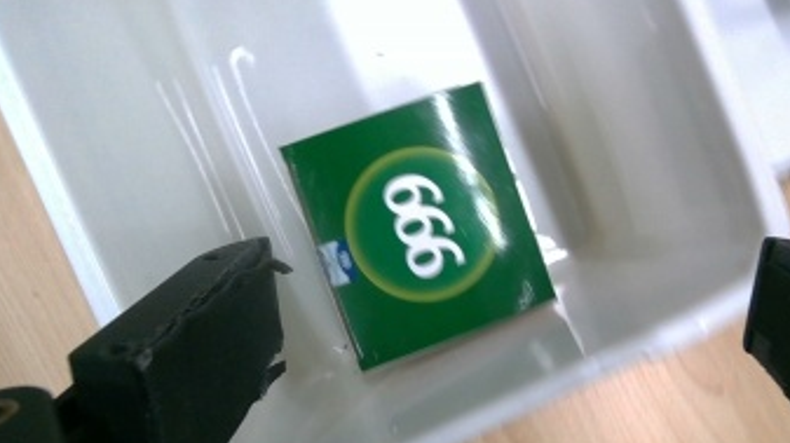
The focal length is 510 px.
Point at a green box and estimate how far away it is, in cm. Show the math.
Position in the image: (404, 179)
Edge pixels: (379, 114), (460, 334)
Span in pixels = √((460 − 379)² + (334 − 114)²) = 234 px
Actual span ≈ 9.2 cm
Depth = focal length × actual span / span in pixels = 510 × 9.2 / 234 = 20.1 cm
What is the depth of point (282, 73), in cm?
24.8
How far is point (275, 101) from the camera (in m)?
0.248
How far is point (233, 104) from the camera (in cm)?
24.6
